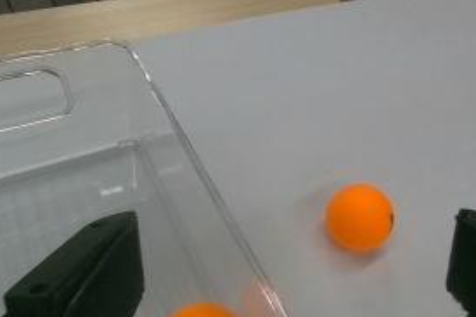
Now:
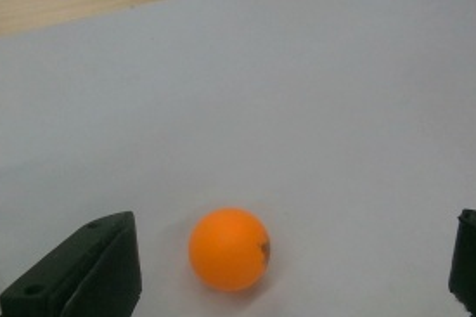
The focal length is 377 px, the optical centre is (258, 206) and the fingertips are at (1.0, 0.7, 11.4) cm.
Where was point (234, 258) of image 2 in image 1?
[366, 223]
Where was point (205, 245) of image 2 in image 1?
[343, 210]
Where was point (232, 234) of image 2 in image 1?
[365, 204]
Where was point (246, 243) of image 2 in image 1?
[377, 212]
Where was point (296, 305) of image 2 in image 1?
[405, 272]
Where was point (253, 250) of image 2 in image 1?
[381, 219]
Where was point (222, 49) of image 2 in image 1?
[338, 56]
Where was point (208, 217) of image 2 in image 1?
[344, 190]
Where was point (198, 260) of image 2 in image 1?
[333, 224]
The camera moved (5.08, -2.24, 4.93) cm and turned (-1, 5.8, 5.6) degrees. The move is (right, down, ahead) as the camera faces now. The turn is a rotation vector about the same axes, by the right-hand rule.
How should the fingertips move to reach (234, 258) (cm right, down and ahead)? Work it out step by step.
Same point in image 1: (366, 223)
Lens distortion: small
Without the rotation = (366, 223) rotated by (1, -5.8, -5.6) degrees = (327, 208)
Shift in x = 327 - 234 = 93 px
Pixels from centre = 327 - 258 = 69 px
Depth = (focal length * move right - pixels from centre * move ahead) / shift = (377 * 5.08 - 69 * 4.93) / 93 = (1915.16 - 340.17) / 93 = 1574.99 / 93 = 16.9 cm
Right of the camera = (x - centre x) * depth / focal length = (234 - 258) * 16.9 / 377 = -1.1 cm
Down from the camera = (y - centre y) * depth / focal length = (258 - 206) * 16.9 / 377 = 2.3 cm
From the fingertips = (right, down, depth) - fingertips = (-1.1, 2.3, 16.9) - (1.0, 0.7, 11.4) = (-2.1, 1.6, 5.5) cm
Would closing now pinch that exact spot? no
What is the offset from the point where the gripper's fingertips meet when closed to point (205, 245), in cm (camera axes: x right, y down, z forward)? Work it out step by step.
Same point in image 1: (343, 210)
Lens distortion: small
Without the rotation = (343, 210) rotated by (1, -5.8, -5.6) degrees = (303, 197)
Shift in x = 303 - 205 = 98 px
Pixels from centre = 303 - 258 = 45 px
Depth = (focal length * move right - pixels from centre * move ahead) / shift = (377 * 5.08 - 45 * 4.93) / 98 = (1915.16 - 221.85) / 98 = 1693.31 / 98 = 17.3 cm
Right of the camera = (x - centre x) * depth / focal length = (205 - 258) * 17.3 / 377 = -2.4 cm
Down from the camera = (y - centre y) * depth / focal length = (245 - 206) * 17.3 / 377 = 1.8 cm
From the fingertips = (right, down, depth) - fingertips = (-2.4, 1.8, 17.3) - (1.0, 0.7, 11.4) = (-3.4, 1.1, 5.9) cm
Would closing now pinch that exact spot? no
